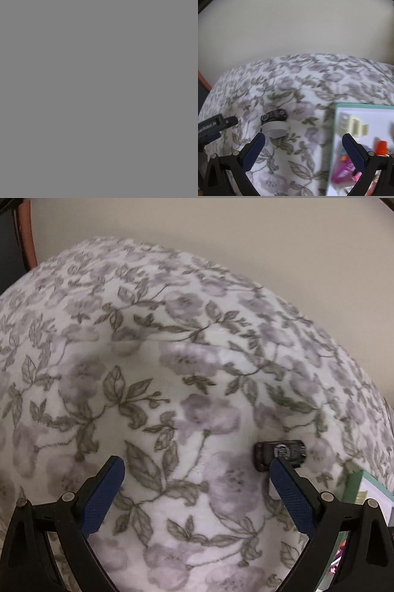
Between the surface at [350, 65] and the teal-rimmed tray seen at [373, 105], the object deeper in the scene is the surface at [350, 65].
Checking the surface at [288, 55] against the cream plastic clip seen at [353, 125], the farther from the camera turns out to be the surface at [288, 55].
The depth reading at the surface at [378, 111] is 0.17 m.
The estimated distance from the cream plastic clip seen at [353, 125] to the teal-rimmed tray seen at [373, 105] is 0.08 m.
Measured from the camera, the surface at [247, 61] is 0.53 m away.
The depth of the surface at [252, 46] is 0.44 m.
